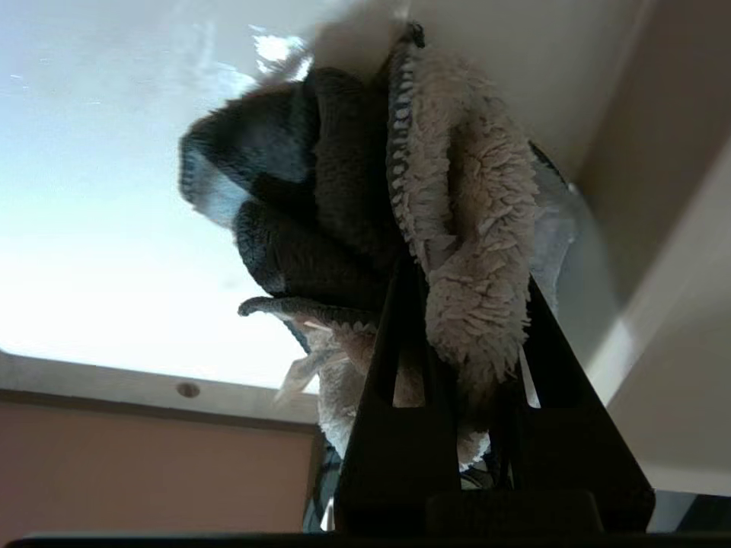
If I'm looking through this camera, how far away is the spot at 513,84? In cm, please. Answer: 16.0 cm
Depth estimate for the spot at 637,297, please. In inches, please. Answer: 5.7 in
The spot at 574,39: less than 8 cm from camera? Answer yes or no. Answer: no
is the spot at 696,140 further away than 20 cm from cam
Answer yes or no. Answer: no
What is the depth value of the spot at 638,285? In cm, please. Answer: 14.3 cm
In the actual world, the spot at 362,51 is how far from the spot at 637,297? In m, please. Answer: 0.117 m
